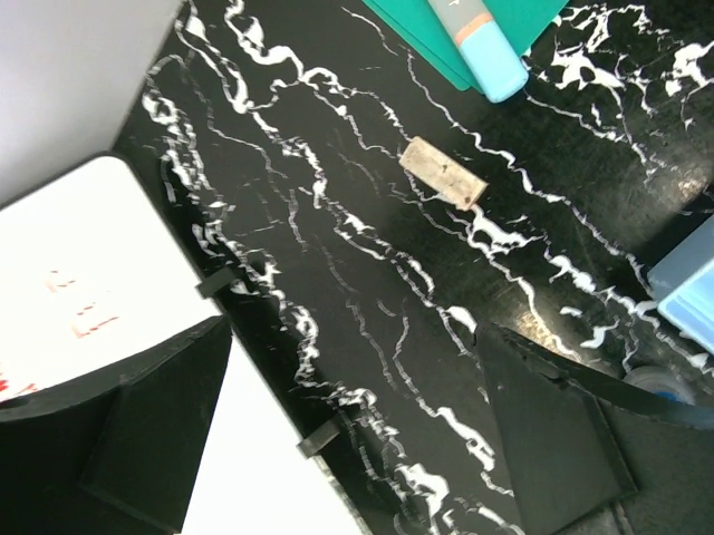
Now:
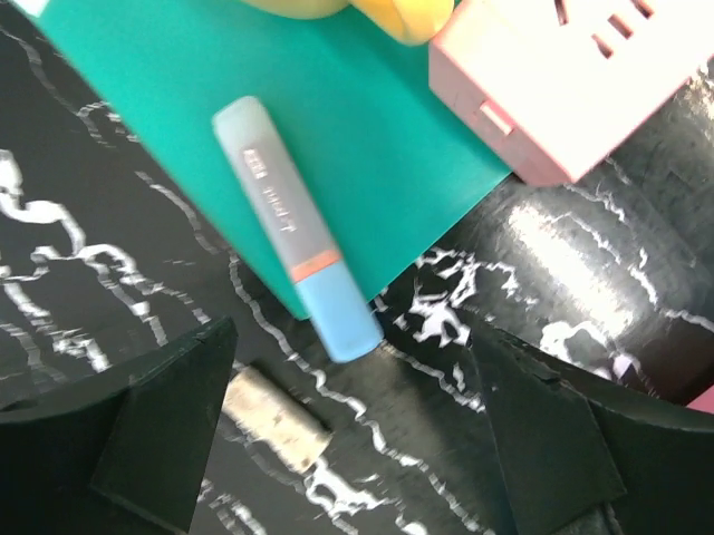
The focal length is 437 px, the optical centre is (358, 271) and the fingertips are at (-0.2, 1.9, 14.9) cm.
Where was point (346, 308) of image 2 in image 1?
[499, 53]
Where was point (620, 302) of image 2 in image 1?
out of view
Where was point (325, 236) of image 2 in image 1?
[481, 5]
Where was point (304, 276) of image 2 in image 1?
[466, 35]
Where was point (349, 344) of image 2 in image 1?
[502, 81]
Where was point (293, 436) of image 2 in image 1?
[457, 179]
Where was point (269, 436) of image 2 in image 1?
[437, 182]
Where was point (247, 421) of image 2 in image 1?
[421, 174]
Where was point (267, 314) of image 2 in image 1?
[434, 96]
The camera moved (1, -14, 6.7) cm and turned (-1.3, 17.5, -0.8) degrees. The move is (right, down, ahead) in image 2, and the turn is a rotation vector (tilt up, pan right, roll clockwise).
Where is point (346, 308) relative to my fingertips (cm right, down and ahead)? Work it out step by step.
Match in image 1: (499, 53)
Lens distortion: small
Corrected for the turn = (499, 53) rotated by (1.3, -17.5, 0.8) degrees = (365, 53)
Disparity in y = 53 - 308 = -255 px
Pixels from centre = 53 - 271 = -218 px
Depth = (focal length * move down - pixels from centre * move ahead) / disparity = (437 * (-14) - (-218) * 6.7) / (-255) = (-6118 - (-1460.6)) / (-255) = -4657.4 / (-255) = 18.3 cm
Right of the camera = (x - centre x) * depth / focal length = (346 - 358) * 18.3 / 437 = -0.5 cm
Down from the camera = (y - centre y) * depth / focal length = (308 - 271) * 18.3 / 437 = 1.5 cm
Offset = (right, down, depth) - fingertips = (-0.5, 1.5, 18.3) - (-0.2, 1.9, 14.9) = (-0.3, -0.4, 3.4) cm
Between the fingers? no
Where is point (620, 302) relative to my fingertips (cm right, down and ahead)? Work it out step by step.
Match in image 1: out of view, so can't triangulate
Depth by eye ~ 18.2 cm
Right of the camera ~ 11.1 cm
Down from the camera ~ 1.3 cm
Offset = (right, down, depth) - fingertips = (11.1, 1.3, 18.2) - (-0.2, 1.9, 14.9) = (11.3, -0.6, 3.3) cm
Between the fingers? no
